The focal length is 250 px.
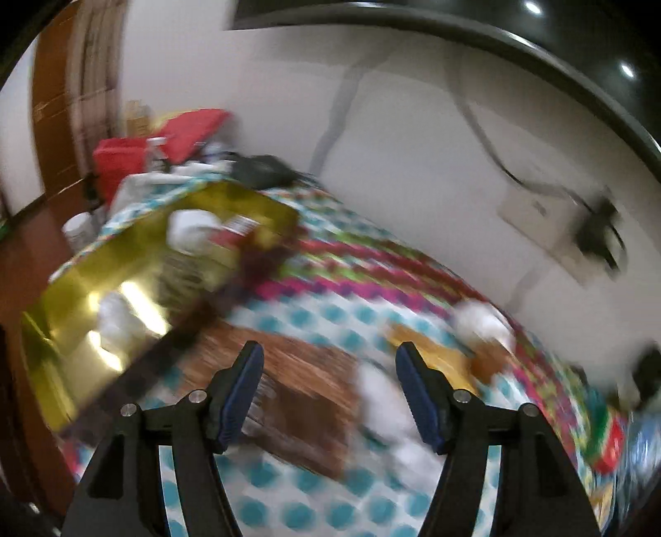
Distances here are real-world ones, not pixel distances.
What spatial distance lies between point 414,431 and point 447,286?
0.223m

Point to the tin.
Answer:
(83, 289)

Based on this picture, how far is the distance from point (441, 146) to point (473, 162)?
4.8cm

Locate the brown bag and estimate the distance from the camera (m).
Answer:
(306, 397), 0.155 m

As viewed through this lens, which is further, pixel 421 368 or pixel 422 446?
pixel 422 446

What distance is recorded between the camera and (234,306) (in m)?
0.232

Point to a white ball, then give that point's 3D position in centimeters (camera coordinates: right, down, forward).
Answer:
(380, 397), at (3.8, 8.7, 17.3)

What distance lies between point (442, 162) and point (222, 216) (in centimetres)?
30.9

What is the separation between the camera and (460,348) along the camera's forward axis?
256 mm

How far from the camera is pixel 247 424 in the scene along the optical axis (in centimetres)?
13.6

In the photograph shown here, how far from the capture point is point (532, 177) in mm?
213

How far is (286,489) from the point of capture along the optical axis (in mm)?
137

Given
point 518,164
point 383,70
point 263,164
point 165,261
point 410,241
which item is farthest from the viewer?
point 263,164

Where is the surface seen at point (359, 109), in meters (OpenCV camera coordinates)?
(0.044, -0.257, 0.316)

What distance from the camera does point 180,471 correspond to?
40mm

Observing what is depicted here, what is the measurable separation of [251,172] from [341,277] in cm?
25.8

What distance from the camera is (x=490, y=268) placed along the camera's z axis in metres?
0.310

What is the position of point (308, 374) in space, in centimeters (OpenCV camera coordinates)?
(-1.6, 6.7, 17.4)

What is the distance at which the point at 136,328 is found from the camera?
0.576ft

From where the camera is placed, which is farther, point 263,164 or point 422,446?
point 263,164
